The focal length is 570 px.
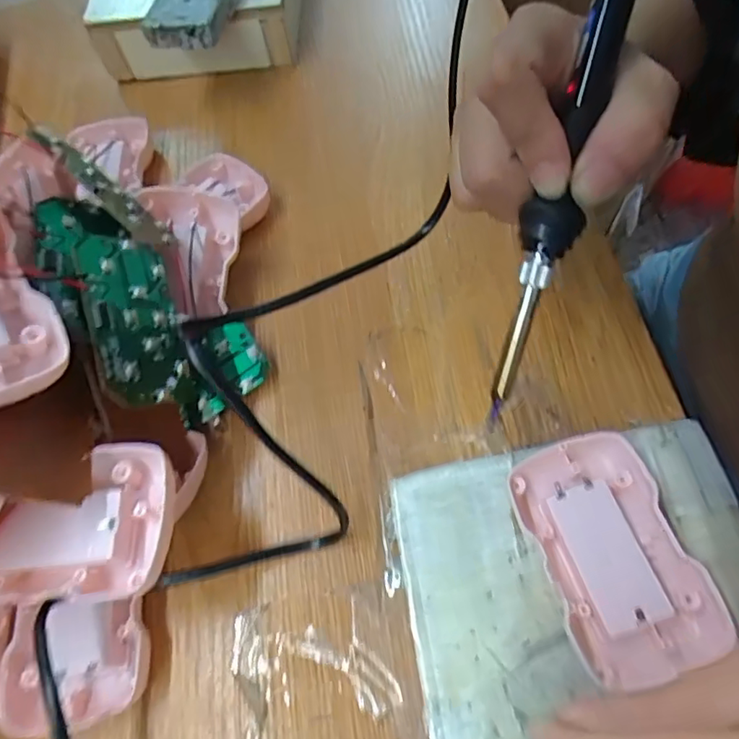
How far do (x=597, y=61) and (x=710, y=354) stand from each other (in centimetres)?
21.0

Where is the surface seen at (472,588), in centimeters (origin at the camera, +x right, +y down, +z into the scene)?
(4.1, 8.8, 22.8)

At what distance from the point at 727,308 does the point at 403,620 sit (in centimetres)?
25.6

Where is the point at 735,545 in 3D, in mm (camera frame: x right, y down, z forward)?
(144, 70, 220)

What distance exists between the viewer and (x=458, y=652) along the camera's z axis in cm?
21.8

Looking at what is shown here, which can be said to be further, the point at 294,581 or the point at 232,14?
the point at 232,14

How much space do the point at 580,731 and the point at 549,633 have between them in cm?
6.9

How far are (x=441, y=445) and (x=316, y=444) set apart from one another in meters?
0.061

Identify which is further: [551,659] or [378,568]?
[378,568]

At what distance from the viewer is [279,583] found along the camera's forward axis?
0.244 meters

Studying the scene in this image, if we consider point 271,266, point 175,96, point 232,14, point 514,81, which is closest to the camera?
point 514,81

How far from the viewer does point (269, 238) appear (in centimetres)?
33.9

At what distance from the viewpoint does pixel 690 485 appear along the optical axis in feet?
0.769

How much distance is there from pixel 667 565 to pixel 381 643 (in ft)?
0.375

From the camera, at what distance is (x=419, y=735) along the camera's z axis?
0.684 ft

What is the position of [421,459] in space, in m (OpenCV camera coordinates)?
(0.024, 0.041, 0.259)

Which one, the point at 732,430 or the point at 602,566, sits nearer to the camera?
the point at 602,566

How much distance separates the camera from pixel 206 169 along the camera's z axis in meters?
0.349

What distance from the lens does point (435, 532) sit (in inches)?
9.43

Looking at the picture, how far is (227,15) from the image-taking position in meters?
0.364

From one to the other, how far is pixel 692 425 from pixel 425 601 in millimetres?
141

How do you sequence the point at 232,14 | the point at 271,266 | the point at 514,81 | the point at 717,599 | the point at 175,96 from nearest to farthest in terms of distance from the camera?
the point at 514,81 < the point at 717,599 < the point at 271,266 < the point at 232,14 < the point at 175,96

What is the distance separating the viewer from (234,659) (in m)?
0.233
